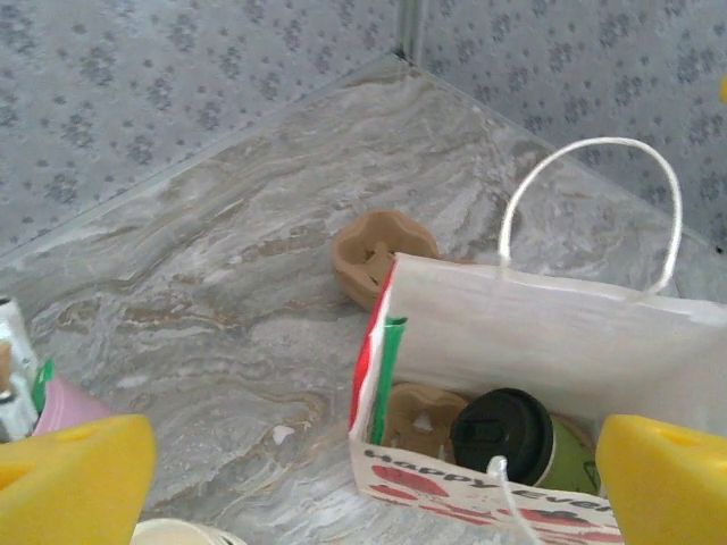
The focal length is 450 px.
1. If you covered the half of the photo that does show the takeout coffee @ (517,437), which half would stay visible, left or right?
left
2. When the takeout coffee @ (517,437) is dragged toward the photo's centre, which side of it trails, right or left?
right
